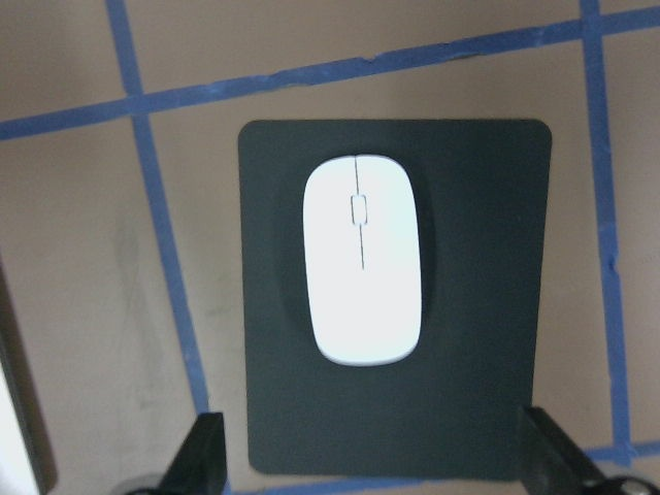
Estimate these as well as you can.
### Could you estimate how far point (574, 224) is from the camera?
25.3 centimetres.

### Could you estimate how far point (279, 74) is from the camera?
24.5 centimetres.

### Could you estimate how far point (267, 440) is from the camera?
27.7 centimetres.

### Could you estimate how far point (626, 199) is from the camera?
25.0 centimetres.

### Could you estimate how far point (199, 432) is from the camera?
13.1 centimetres.

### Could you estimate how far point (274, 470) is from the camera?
28.0 centimetres.

